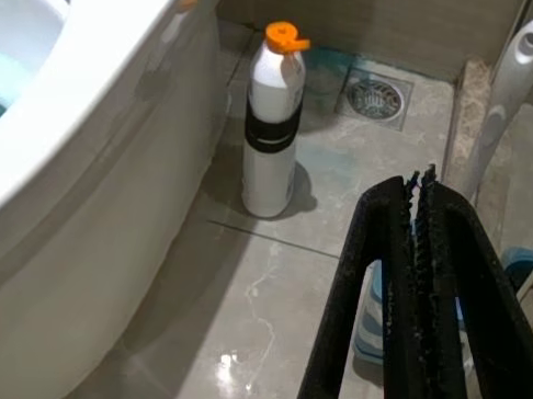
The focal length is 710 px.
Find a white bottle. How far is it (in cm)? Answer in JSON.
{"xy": [276, 72], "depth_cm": 70.4}
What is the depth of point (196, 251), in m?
0.848
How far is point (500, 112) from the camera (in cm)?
50.5
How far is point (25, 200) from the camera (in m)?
0.409
